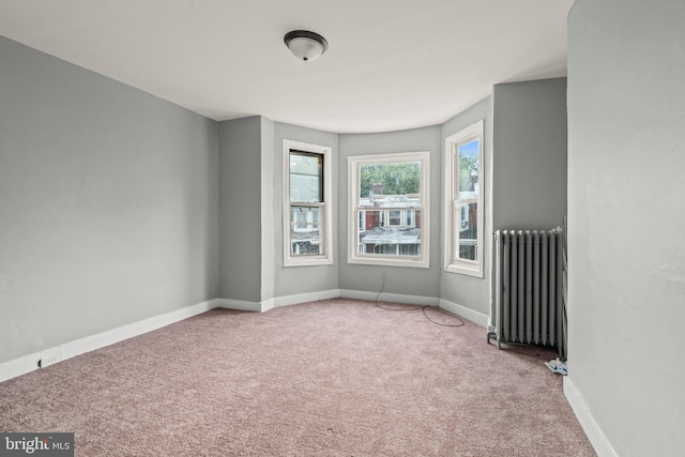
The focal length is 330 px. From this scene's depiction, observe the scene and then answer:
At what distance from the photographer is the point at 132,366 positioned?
8.70 ft

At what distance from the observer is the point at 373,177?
507cm

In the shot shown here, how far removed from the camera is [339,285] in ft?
16.9

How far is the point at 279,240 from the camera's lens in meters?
4.64

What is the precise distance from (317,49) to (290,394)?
7.99ft

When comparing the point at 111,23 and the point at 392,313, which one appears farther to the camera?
the point at 392,313

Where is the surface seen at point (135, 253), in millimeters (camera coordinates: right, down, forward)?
(-2118, 252, 3410)

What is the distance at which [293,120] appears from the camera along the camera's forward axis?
14.7 feet

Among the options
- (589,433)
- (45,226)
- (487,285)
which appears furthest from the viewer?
(487,285)

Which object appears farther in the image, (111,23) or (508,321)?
(508,321)

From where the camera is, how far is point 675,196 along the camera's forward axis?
3.67 feet

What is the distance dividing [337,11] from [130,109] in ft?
8.00

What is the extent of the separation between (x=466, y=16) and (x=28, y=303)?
378 centimetres

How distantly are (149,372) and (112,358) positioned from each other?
0.54 m

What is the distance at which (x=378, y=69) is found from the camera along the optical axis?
291cm

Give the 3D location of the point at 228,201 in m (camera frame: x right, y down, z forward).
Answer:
(-1.53, -0.36, 4.49)

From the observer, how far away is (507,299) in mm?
3061

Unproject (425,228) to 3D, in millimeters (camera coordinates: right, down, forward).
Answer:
(1161, 0, 4668)

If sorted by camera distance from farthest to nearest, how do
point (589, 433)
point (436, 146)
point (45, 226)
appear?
point (436, 146), point (45, 226), point (589, 433)

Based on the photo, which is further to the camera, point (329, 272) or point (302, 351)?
point (329, 272)

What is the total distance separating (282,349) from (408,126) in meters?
3.35

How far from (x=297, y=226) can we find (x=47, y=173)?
111 inches

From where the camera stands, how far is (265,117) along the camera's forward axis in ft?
14.3
